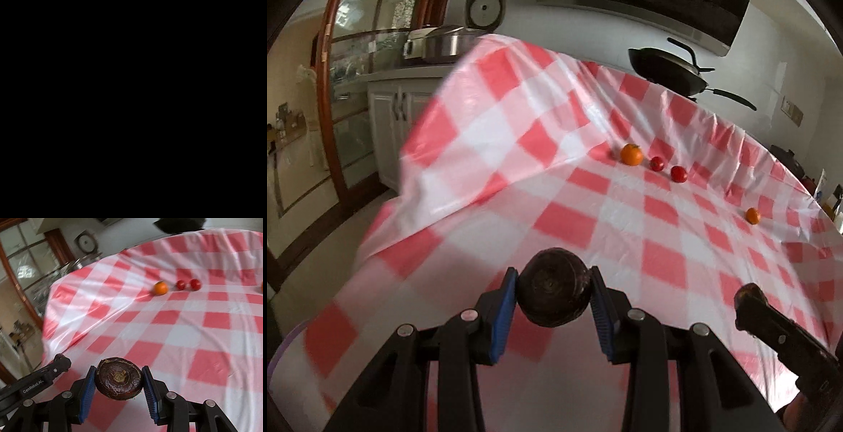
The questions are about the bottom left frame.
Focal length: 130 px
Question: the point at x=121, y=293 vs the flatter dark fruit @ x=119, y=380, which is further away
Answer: the point at x=121, y=293

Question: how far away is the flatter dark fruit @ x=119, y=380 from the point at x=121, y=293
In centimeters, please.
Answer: around 33.5 cm

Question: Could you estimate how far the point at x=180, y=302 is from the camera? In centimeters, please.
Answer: around 32.2 cm

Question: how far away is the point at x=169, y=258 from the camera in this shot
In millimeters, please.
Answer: around 393 mm

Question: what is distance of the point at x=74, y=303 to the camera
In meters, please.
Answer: around 0.353 m

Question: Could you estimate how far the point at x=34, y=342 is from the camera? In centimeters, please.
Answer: around 266.8 cm

